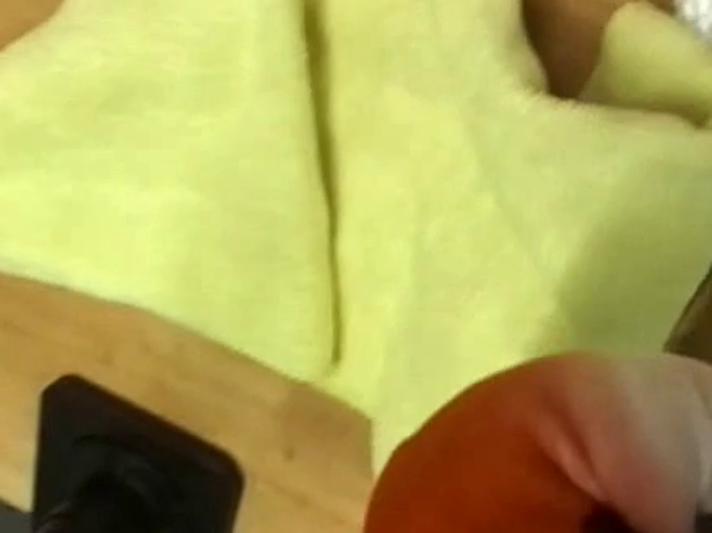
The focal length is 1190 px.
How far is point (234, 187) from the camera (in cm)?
31.4
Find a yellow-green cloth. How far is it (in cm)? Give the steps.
Location: (265, 151)
Opposite edges: (55, 13), (696, 287)
Apparent size = √((696 − 55)² + (287 − 13)²) = 697 px
Physical size ≈ 17.1 cm
Depth = focal length × physical size / apparent size = 1190 × 17.1 / 697 = 29.2 cm
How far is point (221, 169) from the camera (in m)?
0.312
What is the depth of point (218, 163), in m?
0.311
